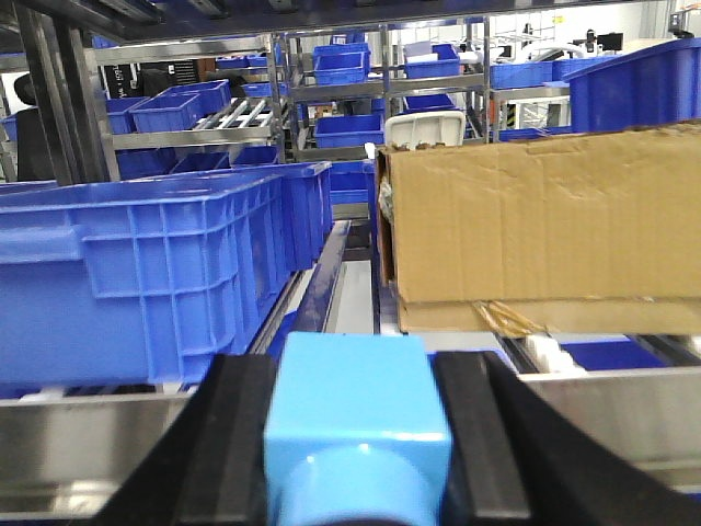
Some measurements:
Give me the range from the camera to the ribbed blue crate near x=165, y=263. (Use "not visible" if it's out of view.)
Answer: About 43.7 cm
